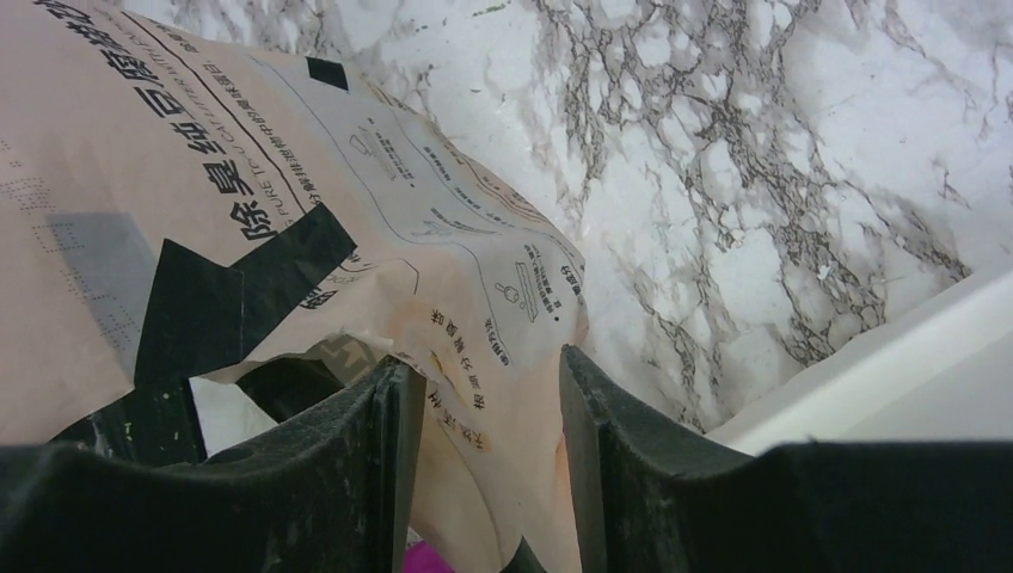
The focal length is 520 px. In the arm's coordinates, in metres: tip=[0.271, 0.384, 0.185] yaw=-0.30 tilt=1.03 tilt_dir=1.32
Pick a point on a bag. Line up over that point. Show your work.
Bag: at (179, 178)
Going straight down, the gripper lands at: (500, 357)
Error right in the picture ≈ -0.069 m
Error up in the picture ≈ 0.041 m
Picture right, in the arm's axes = (cos(yaw), sin(yaw)) = (cos(-0.30), sin(-0.30)) = (0.955, -0.296)
Picture up, in the arm's axes = (-sin(yaw), cos(yaw)) = (0.296, 0.955)
Move = error right × picture right + error up × picture up = -0.069 × (0.955, -0.296) + 0.041 × (0.296, 0.955) = (-0.054, 0.060) m
Goal = tip + move = (0.271, 0.384) + (-0.054, 0.060) = (0.217, 0.444) m
Length of the move = √((-0.054)² + 0.060²) = 0.081 m
Lined up already (within 0.02 m)? 0.081 ≥ 0.02, so no
